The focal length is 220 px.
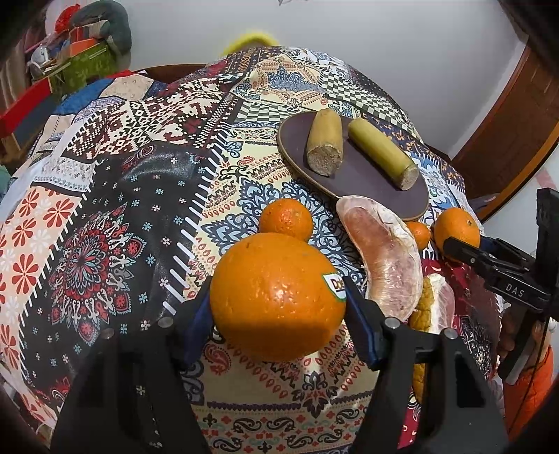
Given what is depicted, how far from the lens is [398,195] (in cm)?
21.7

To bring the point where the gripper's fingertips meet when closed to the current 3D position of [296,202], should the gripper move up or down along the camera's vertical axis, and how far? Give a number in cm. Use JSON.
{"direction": "up", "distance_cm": 5.0}

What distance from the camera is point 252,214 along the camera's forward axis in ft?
0.519

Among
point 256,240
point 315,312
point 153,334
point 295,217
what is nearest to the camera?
point 153,334

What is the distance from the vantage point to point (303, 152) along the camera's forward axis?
0.698 feet

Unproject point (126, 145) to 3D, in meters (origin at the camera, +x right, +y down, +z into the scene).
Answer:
(-0.165, -0.086, 0.176)

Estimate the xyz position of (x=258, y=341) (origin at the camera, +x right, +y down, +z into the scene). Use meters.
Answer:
(-0.009, 0.051, 0.084)

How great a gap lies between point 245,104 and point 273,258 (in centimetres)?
28.9

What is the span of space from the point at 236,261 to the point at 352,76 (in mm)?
618

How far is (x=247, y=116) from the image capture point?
0.264 metres

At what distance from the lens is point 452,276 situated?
16.6 centimetres

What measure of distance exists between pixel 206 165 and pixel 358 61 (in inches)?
59.41

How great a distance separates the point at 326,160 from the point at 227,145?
97 mm

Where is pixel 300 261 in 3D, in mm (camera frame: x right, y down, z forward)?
(9, 16, 98)

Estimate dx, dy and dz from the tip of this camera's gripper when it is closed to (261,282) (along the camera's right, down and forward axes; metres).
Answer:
(-0.007, -0.011, -0.043)

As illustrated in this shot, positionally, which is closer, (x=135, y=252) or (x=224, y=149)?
(x=135, y=252)

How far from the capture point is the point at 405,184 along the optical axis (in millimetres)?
220

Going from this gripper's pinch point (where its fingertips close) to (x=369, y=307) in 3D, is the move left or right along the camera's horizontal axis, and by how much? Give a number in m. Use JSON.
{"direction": "right", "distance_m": 0.040}

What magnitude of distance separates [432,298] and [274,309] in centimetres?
12.7

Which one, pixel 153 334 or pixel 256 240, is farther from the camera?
pixel 256 240

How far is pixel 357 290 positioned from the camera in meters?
0.099

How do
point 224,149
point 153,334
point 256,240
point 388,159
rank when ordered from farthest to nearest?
point 388,159 > point 224,149 > point 256,240 > point 153,334

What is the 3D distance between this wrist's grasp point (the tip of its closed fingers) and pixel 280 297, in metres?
0.046

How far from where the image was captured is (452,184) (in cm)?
32.1

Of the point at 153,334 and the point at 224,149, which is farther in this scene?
the point at 224,149

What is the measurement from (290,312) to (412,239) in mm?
113

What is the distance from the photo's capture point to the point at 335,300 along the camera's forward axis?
3.59 inches
